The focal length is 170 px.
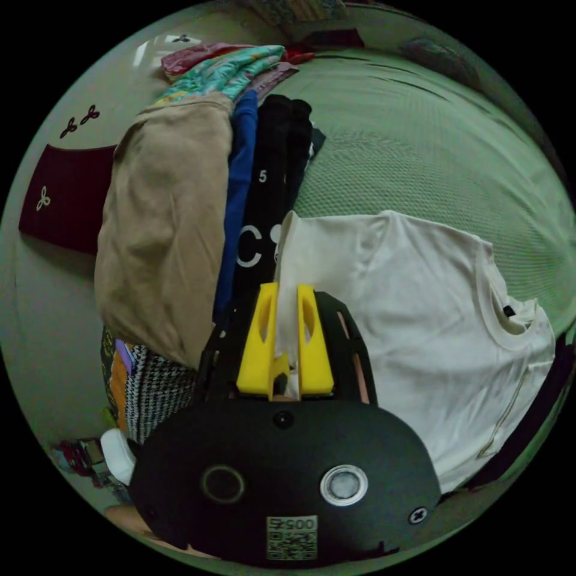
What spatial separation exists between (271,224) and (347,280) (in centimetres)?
10.6

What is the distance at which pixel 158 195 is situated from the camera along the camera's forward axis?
0.389ft

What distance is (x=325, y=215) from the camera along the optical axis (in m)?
0.219

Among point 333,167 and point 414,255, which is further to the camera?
point 333,167

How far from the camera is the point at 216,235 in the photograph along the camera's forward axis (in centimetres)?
14.4

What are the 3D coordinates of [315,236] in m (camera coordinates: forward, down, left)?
(0.217, -0.075, -0.033)

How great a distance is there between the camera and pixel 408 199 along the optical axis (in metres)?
0.180

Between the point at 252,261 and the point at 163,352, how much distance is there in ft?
0.649

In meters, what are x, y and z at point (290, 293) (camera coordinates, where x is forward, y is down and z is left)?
(0.219, 0.001, 0.000)

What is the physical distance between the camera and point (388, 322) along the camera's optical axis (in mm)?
186

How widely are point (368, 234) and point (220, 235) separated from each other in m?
0.164

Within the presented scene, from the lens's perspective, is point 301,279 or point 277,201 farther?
point 301,279

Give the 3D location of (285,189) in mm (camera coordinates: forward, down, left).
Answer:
(162, -110, 6)

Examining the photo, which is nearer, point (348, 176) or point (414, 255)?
point (414, 255)

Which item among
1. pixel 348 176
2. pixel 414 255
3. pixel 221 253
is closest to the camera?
pixel 221 253

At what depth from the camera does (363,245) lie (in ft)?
0.601

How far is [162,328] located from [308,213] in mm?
255

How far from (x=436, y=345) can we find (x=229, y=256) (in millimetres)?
273

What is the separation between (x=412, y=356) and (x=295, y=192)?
0.846 feet

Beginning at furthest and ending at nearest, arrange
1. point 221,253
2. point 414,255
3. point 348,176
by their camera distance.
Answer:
point 348,176 > point 414,255 > point 221,253

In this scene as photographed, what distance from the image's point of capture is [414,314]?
6.89 inches

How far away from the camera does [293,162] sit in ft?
0.571

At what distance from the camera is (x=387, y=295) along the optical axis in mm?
185
